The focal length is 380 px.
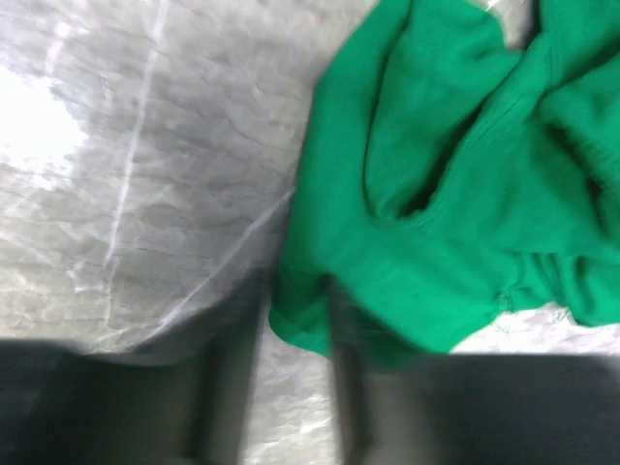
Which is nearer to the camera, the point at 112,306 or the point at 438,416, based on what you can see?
the point at 438,416

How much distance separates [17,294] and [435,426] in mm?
138

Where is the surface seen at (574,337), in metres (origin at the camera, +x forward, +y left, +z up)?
(0.283, -0.201, -0.077)

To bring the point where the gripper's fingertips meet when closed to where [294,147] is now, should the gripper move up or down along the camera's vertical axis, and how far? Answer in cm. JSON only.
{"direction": "up", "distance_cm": 4.8}

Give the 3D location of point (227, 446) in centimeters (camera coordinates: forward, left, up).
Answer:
(8.3, 1.8, -4.6)

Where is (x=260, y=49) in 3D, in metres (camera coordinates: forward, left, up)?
(0.114, 0.015, 0.056)

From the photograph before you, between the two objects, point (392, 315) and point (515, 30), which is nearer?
point (515, 30)

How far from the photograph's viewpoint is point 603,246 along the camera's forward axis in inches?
5.97

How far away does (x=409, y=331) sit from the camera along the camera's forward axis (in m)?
0.190

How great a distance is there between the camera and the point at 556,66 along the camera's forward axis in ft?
0.433

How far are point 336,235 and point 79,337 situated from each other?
0.332 feet

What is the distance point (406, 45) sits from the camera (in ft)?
0.390

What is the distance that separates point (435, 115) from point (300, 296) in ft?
0.278

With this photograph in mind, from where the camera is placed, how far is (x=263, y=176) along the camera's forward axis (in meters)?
0.133

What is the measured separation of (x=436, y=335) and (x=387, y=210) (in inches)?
3.46

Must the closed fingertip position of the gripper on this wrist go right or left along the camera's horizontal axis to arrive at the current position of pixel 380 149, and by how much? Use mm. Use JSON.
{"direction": "right", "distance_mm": 32}

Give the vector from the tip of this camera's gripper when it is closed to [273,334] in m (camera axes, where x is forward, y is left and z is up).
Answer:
(0.020, 0.010, -0.027)

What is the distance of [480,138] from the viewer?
0.136 m

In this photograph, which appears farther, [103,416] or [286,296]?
[286,296]

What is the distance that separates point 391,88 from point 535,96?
53mm

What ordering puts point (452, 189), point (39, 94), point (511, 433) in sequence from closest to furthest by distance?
1. point (511, 433)
2. point (39, 94)
3. point (452, 189)

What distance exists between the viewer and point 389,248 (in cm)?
15.8

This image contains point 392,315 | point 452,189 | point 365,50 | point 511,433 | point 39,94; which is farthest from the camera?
point 392,315

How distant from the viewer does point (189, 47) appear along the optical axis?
10.7 cm

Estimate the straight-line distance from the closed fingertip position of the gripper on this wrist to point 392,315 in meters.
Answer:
0.059

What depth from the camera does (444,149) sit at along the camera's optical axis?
0.139 m

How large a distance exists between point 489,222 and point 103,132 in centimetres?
14.2
